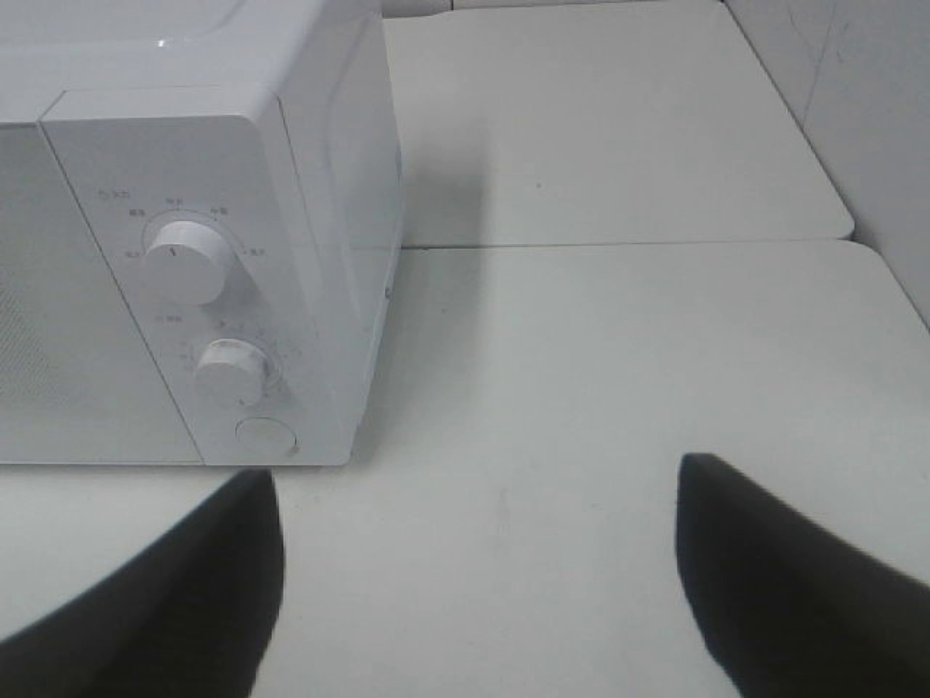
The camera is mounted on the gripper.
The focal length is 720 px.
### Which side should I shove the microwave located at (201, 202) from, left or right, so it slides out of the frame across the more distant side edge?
left

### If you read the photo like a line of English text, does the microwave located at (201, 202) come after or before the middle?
before

